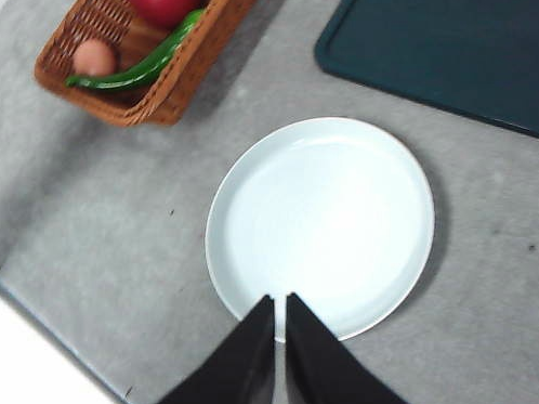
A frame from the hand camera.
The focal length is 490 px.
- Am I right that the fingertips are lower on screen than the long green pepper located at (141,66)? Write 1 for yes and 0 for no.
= 1
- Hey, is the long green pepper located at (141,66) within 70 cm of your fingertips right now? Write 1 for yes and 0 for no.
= 1
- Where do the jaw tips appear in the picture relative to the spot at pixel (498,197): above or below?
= below
